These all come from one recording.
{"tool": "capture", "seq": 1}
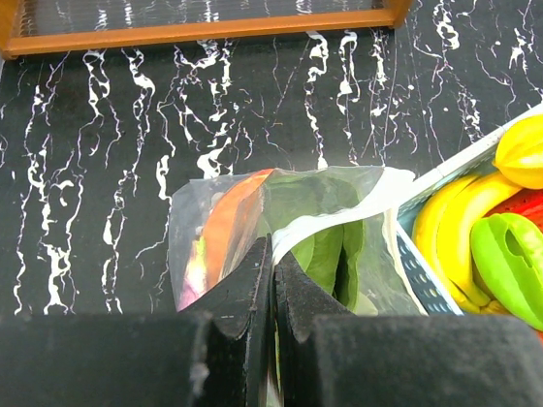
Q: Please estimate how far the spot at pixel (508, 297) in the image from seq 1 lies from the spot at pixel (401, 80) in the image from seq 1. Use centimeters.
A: 27.9 cm
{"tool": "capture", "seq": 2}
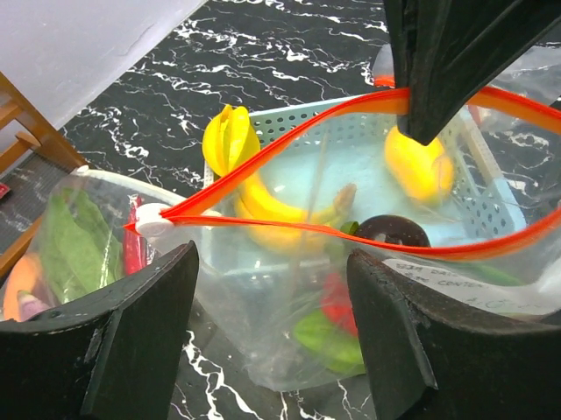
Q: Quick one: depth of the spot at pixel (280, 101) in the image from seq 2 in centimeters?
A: 54.8 cm
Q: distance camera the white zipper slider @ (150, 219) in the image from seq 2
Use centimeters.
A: 14.5 cm
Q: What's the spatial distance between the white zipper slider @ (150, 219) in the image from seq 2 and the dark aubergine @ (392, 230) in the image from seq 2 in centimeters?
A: 16.3 cm
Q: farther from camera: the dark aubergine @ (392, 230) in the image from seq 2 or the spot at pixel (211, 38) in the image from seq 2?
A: the spot at pixel (211, 38) in the image from seq 2
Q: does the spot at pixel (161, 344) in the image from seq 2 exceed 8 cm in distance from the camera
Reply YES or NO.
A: YES
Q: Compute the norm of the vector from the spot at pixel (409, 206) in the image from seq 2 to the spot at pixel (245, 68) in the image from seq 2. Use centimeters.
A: 38.5 cm
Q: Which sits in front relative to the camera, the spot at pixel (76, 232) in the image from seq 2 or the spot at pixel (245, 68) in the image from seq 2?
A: the spot at pixel (76, 232) in the image from seq 2
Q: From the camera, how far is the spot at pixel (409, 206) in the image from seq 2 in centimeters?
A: 40.0 cm
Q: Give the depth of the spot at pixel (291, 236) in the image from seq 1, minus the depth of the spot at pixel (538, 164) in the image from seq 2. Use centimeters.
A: -28.2 cm
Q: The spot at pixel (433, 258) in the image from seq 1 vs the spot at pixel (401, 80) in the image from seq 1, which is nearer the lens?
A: the spot at pixel (433, 258) in the image from seq 1
